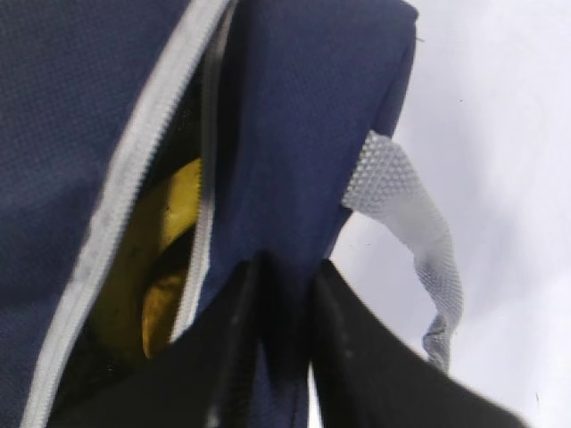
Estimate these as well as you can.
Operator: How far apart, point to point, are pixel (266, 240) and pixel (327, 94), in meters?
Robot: That's roughly 0.040m.
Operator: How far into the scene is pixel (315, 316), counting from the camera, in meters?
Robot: It's about 0.102m away.
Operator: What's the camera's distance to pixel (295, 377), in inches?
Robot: The camera is 4.3in from pixel (295, 377).
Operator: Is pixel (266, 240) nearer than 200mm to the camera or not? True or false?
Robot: True
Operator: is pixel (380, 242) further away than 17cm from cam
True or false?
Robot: True
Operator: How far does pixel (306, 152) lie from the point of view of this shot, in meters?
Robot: It's roughly 0.105m from the lens.
